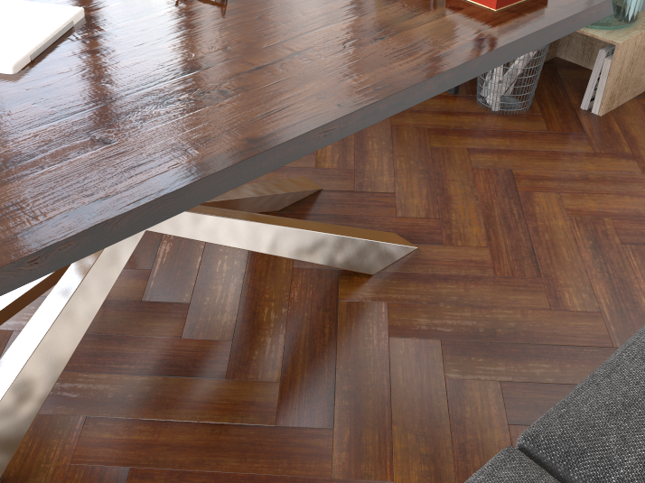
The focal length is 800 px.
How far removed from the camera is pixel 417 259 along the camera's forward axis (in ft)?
7.70

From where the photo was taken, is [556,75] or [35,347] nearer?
[35,347]

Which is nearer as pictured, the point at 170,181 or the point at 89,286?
the point at 170,181

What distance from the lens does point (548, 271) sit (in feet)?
7.60

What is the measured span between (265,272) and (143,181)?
1.02 metres

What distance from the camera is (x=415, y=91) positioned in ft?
5.20

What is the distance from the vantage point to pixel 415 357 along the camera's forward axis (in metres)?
2.04

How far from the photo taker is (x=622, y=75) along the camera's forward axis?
3020 mm

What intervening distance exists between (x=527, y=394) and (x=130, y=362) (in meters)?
0.98

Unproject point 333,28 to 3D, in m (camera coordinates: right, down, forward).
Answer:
(0.03, -0.48, 1.80)

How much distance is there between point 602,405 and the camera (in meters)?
1.43

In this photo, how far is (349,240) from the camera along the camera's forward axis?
224 centimetres

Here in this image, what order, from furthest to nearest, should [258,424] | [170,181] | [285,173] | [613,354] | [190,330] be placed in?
[285,173]
[190,330]
[258,424]
[613,354]
[170,181]

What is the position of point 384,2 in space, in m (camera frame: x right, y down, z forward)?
(0.15, -0.58, 1.93)

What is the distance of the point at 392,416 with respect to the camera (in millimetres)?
1882

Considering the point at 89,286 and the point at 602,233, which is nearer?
the point at 89,286

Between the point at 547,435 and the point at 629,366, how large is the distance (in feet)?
0.81

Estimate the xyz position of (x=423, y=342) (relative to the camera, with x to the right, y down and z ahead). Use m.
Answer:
(0.26, 0.26, 2.08)

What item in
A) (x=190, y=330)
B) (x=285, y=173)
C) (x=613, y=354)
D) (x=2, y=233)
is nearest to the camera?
(x=2, y=233)

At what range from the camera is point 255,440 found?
1819 mm

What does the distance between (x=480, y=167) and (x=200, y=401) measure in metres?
1.35

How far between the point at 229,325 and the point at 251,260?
0.91ft

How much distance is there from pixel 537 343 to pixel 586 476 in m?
0.77
